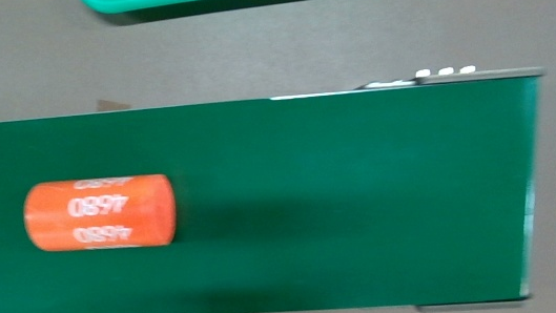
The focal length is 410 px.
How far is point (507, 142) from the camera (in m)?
0.261
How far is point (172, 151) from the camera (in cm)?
27.3
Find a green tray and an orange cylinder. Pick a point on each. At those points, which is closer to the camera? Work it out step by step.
Green tray: pixel (388, 195), depth ≈ 27.1 cm
Orange cylinder: pixel (128, 211), depth ≈ 24.6 cm
Comparison: 24.6 < 27.1
Closer: orange cylinder
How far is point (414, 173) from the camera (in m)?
0.268
